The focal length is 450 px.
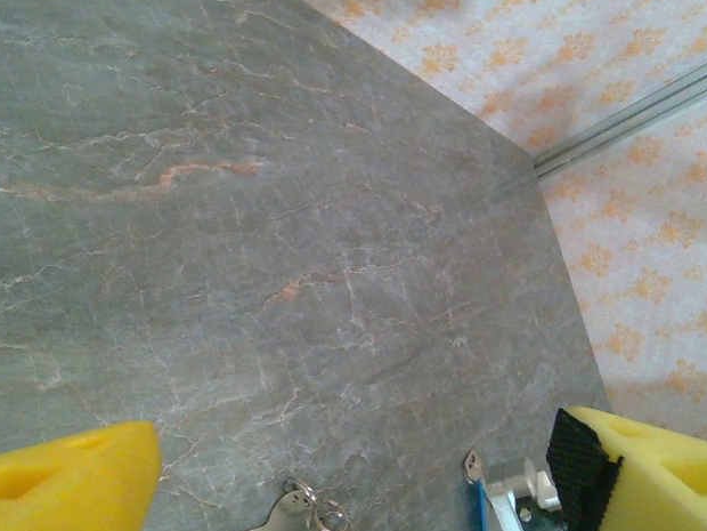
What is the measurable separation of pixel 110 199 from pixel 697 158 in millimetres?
783

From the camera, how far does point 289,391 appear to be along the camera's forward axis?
0.977 feet

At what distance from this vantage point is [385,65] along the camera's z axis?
22.05 inches

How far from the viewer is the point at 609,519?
0.075 meters

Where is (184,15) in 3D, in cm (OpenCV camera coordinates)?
(-13.6, -20.1, 35.7)

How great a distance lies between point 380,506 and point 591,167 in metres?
0.704

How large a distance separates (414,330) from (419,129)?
0.898 ft

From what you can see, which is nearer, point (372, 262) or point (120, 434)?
point (120, 434)

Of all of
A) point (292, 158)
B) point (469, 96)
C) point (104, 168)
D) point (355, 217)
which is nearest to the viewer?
point (104, 168)

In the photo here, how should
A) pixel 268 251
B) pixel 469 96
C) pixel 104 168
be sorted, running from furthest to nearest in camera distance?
pixel 469 96
pixel 268 251
pixel 104 168

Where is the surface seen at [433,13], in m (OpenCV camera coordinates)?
(0.096, -0.299, 0.530)

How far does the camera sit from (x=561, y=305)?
2.175 feet

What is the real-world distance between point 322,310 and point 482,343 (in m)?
0.219

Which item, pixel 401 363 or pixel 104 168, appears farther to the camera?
pixel 401 363

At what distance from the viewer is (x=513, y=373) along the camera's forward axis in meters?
0.500

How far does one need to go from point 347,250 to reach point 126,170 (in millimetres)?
182

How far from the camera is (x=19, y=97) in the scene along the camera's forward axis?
24.7 centimetres

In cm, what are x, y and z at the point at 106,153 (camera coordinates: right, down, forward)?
(-15.1, -6.8, 27.0)

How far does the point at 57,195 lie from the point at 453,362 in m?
0.347

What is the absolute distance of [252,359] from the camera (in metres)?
0.288

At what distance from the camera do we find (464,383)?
1.421ft

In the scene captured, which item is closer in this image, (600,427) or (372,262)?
(600,427)

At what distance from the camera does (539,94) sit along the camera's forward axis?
2.230 feet
